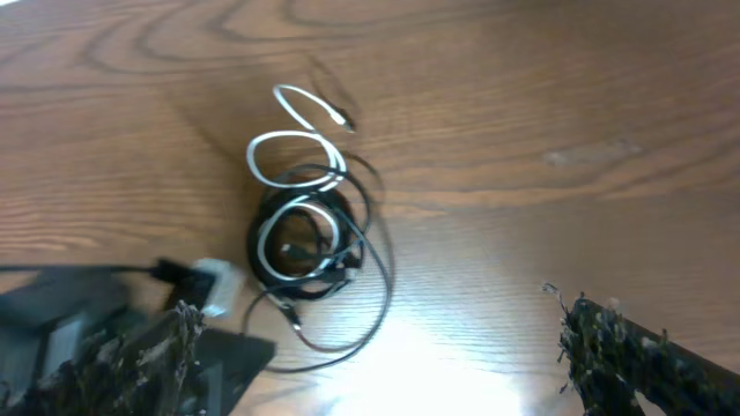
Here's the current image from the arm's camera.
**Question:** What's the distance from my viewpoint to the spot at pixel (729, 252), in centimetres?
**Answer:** 32.5

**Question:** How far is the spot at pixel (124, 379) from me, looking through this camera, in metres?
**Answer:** 0.069

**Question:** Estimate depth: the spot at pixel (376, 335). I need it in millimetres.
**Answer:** 406

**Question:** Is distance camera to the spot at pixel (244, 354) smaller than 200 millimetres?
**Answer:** nope

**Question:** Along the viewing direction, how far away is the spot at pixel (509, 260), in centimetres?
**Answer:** 37.0

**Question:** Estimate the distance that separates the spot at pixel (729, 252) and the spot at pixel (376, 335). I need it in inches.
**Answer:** 13.1

